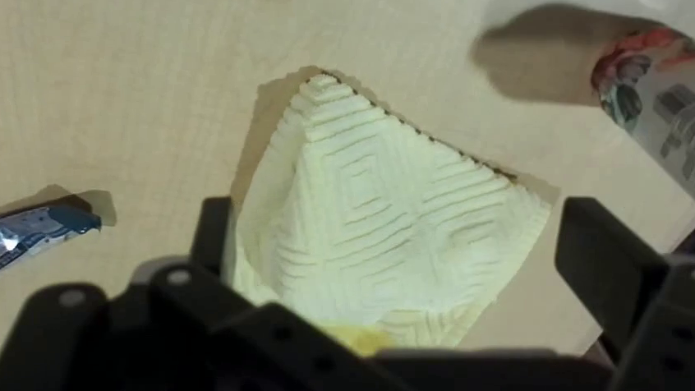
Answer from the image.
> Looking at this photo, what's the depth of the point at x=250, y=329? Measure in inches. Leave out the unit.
3.6
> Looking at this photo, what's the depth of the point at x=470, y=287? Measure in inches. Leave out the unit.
18.2
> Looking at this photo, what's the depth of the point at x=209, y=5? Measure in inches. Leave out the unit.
13.8
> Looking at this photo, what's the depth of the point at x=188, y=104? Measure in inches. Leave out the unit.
15.4
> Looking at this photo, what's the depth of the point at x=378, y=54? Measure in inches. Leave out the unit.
15.4
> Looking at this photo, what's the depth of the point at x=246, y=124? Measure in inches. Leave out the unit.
16.1
